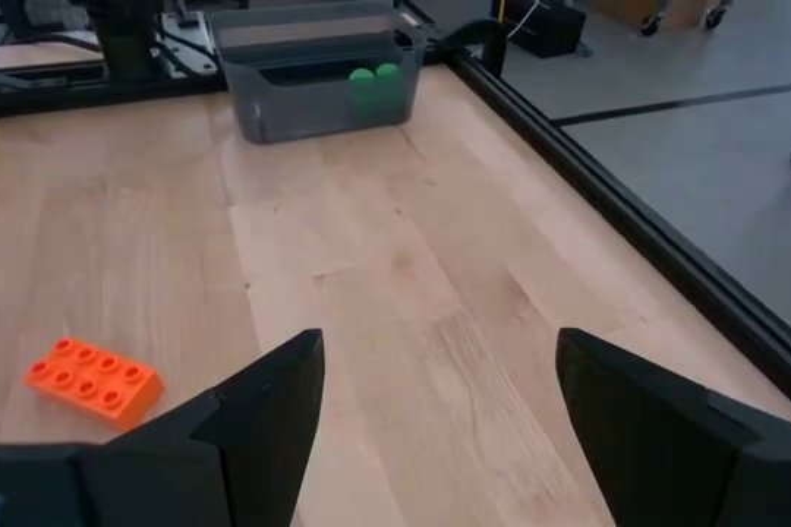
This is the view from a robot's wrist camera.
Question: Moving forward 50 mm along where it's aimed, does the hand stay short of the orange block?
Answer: Yes

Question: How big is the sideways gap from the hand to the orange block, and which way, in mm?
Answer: 176 mm to the left

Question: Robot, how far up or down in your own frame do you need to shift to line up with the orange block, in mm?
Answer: 88 mm down

